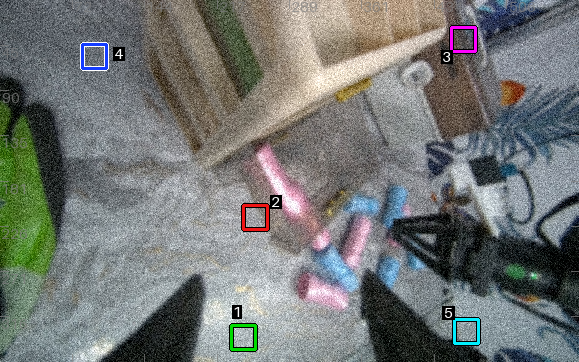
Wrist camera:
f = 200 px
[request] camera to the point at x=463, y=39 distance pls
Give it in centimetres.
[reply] 37.7 cm
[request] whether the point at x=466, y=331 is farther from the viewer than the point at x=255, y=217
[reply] Yes
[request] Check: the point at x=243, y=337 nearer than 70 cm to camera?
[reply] Yes
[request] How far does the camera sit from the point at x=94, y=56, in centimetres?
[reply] 24.8 cm
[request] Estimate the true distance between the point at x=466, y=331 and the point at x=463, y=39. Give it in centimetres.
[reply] 81.7 cm
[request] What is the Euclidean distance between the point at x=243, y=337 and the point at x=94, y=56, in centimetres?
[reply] 40.9 cm
